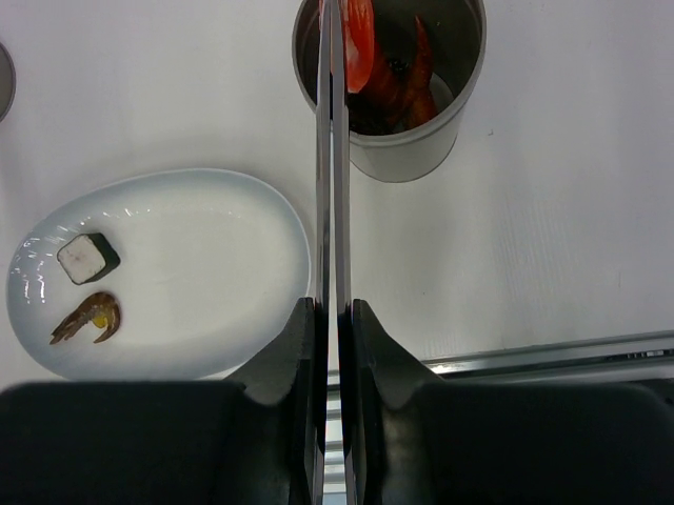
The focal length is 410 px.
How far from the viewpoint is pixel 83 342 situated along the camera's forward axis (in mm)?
412

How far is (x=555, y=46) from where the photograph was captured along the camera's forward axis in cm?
34.1

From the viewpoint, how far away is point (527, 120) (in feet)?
1.135

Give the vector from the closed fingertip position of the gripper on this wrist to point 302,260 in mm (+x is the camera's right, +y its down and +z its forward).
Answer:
(-31, -16, 207)

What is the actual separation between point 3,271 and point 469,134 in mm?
502

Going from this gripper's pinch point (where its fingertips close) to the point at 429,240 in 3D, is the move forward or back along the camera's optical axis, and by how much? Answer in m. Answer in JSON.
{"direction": "forward", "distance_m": 0.214}

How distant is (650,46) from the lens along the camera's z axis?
12.92 inches

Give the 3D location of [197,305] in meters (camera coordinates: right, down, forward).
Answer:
(-0.139, 0.047, 0.399)

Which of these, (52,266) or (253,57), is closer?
(253,57)

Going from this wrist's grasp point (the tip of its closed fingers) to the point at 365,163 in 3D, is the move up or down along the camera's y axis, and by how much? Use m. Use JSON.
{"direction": "up", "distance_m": 0.090}

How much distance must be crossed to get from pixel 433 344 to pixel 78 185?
0.392 metres

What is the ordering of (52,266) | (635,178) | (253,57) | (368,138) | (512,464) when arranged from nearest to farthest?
(512,464) < (368,138) < (635,178) < (253,57) < (52,266)

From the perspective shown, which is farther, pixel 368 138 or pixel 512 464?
pixel 368 138

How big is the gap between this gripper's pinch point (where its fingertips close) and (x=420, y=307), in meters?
0.230

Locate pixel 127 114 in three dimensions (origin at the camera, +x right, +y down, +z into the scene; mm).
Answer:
(-216, -145, 413)

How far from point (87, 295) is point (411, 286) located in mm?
324

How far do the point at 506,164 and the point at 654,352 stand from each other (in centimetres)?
19.6

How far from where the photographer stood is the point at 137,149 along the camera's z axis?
0.412m

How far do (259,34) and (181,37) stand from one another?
8.1 centimetres

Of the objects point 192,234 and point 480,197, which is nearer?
point 480,197

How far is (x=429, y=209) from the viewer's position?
362 mm

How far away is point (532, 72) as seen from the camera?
0.344 metres

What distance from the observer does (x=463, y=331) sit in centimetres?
36.0

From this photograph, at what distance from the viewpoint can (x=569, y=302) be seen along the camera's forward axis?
0.344m

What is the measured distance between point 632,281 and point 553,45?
0.677ft

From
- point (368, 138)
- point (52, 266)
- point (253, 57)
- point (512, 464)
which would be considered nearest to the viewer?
point (512, 464)

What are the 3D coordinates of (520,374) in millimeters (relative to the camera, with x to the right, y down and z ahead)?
(155, 101, 354)
